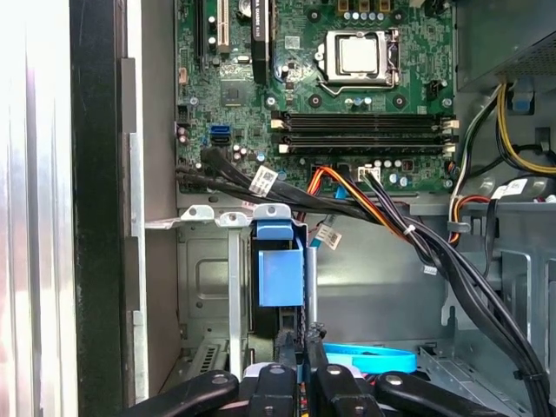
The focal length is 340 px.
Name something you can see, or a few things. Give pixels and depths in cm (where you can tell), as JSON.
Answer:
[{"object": "metal cage", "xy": [203, 261], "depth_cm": 31.1}, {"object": "disk", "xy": [280, 274], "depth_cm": 15.8}, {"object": "CPU socket", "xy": [357, 54], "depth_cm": 29.6}, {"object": "flat blue data cable", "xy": [373, 355]}]

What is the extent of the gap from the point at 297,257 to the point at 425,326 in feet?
0.752

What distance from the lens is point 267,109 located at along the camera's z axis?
0.297 metres

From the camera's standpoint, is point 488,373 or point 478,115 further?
point 478,115

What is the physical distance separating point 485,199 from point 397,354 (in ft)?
0.531

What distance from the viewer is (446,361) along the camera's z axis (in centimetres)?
30.2

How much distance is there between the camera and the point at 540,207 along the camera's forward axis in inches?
8.12

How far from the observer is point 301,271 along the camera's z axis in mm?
159

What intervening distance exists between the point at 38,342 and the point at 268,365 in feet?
0.959

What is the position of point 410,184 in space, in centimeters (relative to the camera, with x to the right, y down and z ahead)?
(11.8, -2.5, 30.5)

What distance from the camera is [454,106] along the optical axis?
316 millimetres

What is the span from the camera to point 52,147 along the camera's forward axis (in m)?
0.307

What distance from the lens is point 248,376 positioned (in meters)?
0.117

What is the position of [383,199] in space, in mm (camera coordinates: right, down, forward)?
(78, -10, 255)

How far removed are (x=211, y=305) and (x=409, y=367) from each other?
186mm

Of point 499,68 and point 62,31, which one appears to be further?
point 62,31

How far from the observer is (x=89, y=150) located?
0.138 metres

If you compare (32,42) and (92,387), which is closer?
(92,387)
